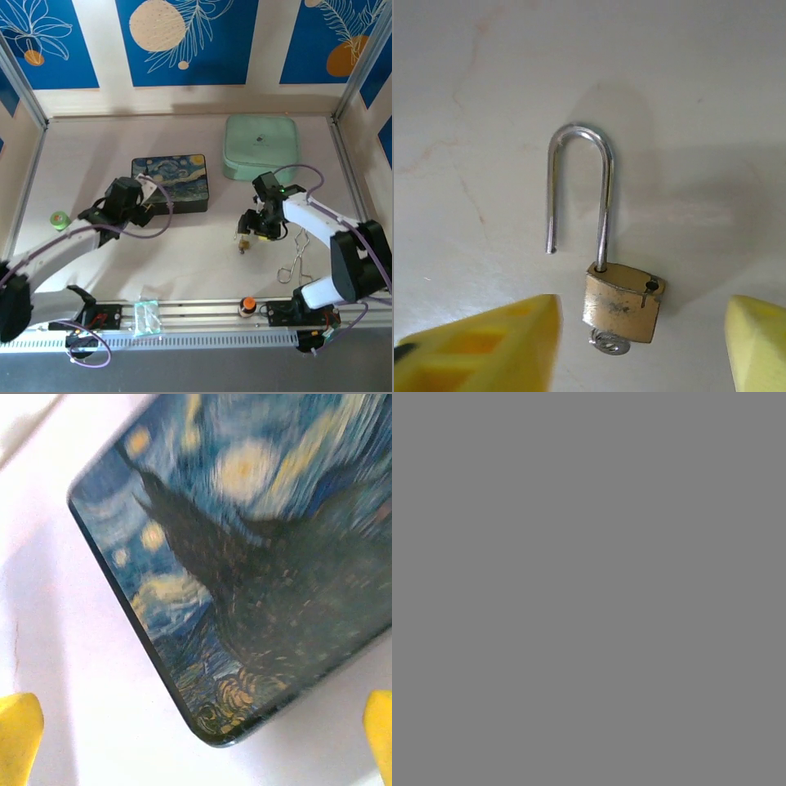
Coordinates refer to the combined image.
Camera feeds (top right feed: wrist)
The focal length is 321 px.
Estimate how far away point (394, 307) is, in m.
0.19
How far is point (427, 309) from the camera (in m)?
0.18
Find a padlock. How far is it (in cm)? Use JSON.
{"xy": [622, 306], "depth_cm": 12.1}
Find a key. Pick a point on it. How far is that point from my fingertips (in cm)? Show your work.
Where the fingertips would meet: at (644, 311), depth ≈ 9.4 cm
Key: at (609, 344), depth ≈ 13.9 cm
Forward = object depth − fingertip depth = 13.9 − 9.4 = 4.5 cm
Right of the fingertips ≈ -1.4 cm
Down from the fingertips ≈ 3.1 cm
Straight-line distance = √(forward² + right² + down²) = √(4.5² + (-1.4)² + 3.1²) = 5.6 cm
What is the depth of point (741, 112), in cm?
9.1
